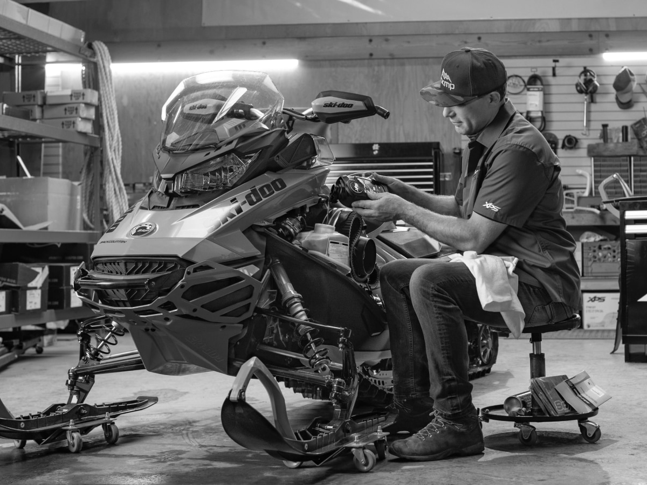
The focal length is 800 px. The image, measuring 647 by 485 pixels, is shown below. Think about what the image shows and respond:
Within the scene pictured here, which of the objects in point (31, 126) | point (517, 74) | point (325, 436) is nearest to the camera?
point (325, 436)

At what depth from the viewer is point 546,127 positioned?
7271mm

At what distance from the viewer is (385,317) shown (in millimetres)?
2959

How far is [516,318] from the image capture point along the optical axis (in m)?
2.47

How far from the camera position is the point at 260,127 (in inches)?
104

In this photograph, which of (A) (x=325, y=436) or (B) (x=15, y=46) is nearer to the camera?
(A) (x=325, y=436)

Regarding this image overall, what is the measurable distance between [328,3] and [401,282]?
17.7 ft

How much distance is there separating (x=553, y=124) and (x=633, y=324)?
289 centimetres

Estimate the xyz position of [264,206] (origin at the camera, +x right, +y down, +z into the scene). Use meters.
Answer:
(-0.19, -0.12, 2.59)

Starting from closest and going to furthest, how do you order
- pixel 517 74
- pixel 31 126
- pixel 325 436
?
pixel 325 436
pixel 31 126
pixel 517 74

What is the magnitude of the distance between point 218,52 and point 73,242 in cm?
264

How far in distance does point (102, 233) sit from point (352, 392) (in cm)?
414

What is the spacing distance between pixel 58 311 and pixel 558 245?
391 cm

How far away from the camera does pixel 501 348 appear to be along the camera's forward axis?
567 cm

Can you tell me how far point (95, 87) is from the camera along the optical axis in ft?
20.8

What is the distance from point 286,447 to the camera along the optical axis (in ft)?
7.20

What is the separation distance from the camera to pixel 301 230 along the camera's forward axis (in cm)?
278

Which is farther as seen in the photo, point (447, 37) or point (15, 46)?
point (447, 37)

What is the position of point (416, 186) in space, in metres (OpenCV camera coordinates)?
(0.82, -0.50, 7.11)

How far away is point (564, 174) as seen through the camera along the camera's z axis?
7.25m

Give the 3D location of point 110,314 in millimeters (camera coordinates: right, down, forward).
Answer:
(-665, 225, 2495)

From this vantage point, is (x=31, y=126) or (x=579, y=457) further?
(x=31, y=126)

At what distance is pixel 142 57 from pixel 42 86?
0.97 m
